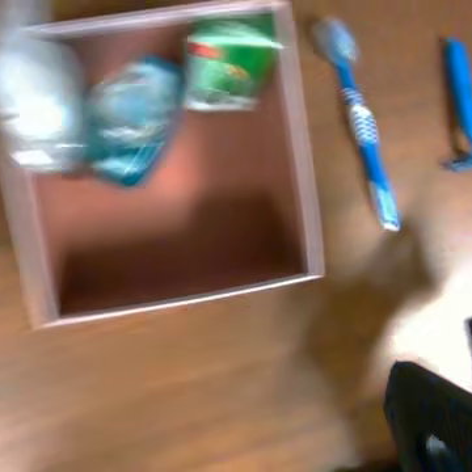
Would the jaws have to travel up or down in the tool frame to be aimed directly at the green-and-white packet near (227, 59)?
It's up.

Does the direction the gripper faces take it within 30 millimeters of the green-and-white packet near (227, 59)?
no

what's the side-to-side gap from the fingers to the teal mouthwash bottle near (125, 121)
It's 29 millimeters left.

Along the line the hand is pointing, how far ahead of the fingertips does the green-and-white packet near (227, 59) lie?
Roughly 246 millimeters ahead of the tips.

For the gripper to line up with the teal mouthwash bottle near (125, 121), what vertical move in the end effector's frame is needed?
Just 34 millimeters up.

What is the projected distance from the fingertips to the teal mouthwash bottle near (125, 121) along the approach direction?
128 millimeters forward.

